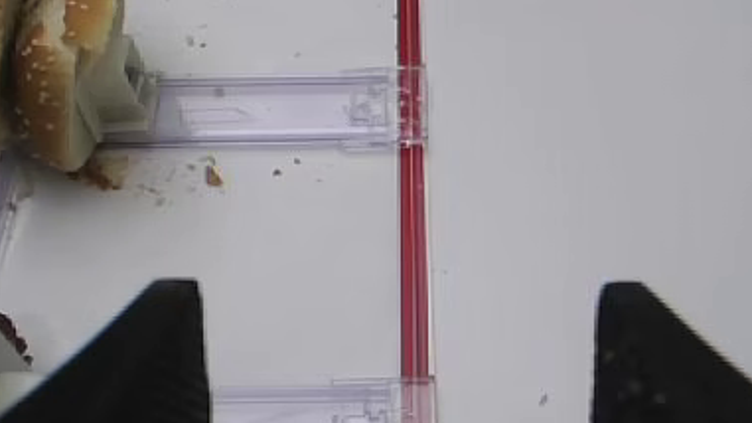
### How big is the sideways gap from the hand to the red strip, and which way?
0.007 m to the right

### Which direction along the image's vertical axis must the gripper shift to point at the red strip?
Down

